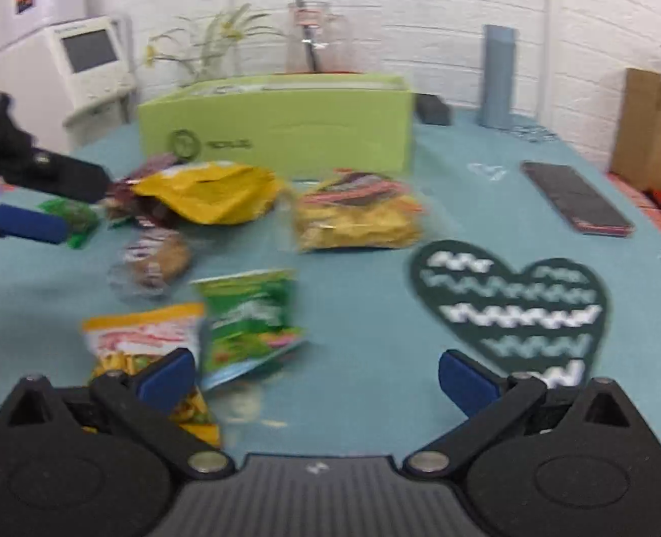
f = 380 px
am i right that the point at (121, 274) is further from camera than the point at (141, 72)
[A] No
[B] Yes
[A]

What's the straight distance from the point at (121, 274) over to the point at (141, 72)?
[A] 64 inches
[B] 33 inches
[B]

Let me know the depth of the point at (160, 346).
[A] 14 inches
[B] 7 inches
[B]

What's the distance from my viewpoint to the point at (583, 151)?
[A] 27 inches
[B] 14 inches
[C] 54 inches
[A]

